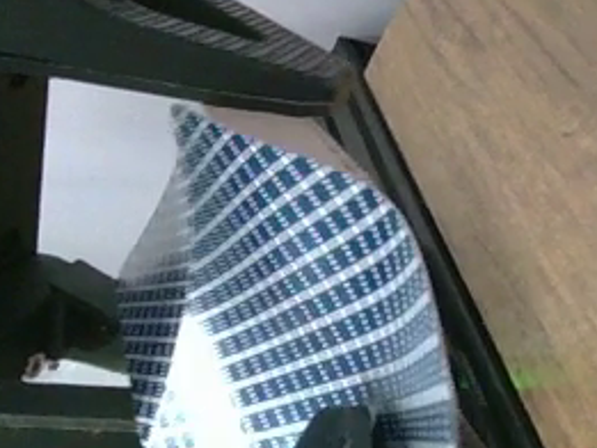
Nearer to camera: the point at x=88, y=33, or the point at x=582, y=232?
the point at x=88, y=33
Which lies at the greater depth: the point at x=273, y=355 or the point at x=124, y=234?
the point at x=124, y=234
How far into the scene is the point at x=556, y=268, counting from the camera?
394 millimeters
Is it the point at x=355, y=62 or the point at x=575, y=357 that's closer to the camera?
the point at x=575, y=357
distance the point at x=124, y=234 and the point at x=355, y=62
254 millimeters
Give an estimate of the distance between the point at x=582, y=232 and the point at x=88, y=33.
298 millimeters
